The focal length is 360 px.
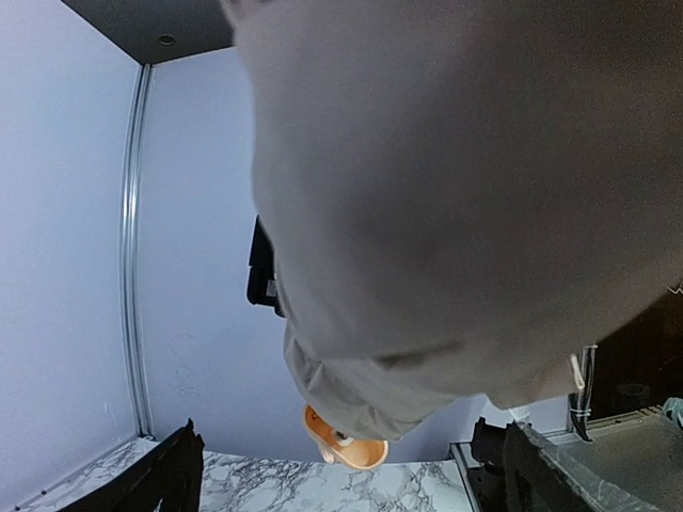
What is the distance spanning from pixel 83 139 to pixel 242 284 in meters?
0.492

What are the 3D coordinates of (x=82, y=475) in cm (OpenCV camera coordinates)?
(-50.4, 40.2, 47.3)

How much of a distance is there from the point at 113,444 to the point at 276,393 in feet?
1.350

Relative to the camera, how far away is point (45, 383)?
0.482m

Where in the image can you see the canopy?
[448,192]

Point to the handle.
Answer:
(347,442)

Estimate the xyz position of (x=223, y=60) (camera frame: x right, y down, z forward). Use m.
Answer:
(-0.311, -0.507, 0.766)

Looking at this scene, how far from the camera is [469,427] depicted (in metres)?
0.683

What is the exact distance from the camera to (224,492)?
0.507 m

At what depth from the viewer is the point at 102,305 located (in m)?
0.678

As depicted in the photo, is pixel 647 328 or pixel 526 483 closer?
pixel 526 483

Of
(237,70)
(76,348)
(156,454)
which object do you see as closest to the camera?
(156,454)

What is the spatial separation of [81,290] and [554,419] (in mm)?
1052

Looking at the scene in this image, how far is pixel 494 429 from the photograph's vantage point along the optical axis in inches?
17.54

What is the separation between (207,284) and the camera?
0.747 metres

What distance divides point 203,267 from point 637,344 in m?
2.803

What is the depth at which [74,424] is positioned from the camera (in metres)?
0.531

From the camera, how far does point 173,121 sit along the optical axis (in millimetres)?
774

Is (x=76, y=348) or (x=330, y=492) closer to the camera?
(x=330, y=492)
